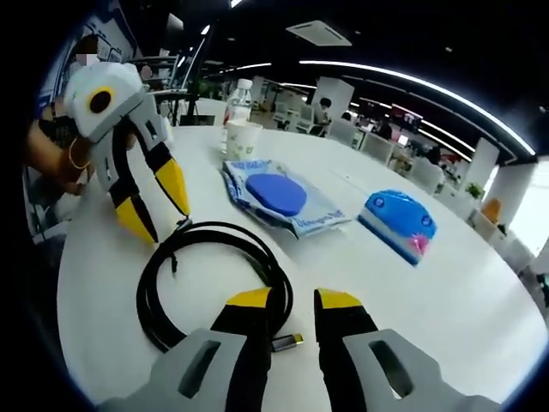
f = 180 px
how much deeper in the frame is point (352, 87) than the blue tissue pack at (399, 225)
Tell me briefly.
Answer:
About 357.3 cm further away.
Quick check: how far is the paper cup at (243, 140) from point (292, 88)? Tell me briefly.
Answer:
~521.4 cm
Point to a crinkled wipes packet, then give the depth in centimetres.
Answer:
(283, 202), 25.2 cm
At which pixel can you see a bottle, and how far away, in centimetres?
Answer:
(238, 99), 33.2 cm
